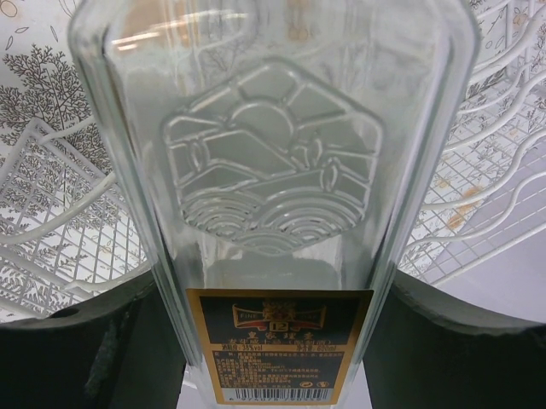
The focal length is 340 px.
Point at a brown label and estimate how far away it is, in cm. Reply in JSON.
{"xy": [277, 345], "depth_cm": 8.7}
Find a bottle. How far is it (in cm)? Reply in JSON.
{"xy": [274, 131], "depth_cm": 6.0}
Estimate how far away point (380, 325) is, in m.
0.10
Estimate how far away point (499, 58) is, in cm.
31.2
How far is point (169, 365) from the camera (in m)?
0.10
